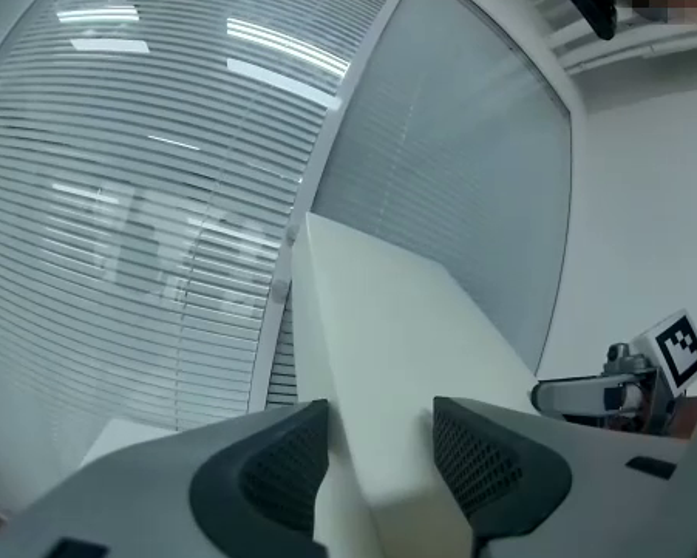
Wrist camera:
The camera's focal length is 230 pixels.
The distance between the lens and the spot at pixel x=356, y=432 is 8.8 cm.
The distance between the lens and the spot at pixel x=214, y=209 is 41.6 cm.
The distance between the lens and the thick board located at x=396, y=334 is 13.1 cm.
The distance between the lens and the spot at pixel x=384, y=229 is 53.9 cm.
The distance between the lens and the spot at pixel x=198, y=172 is 39.8 cm.
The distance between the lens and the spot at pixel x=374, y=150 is 51.8 cm.
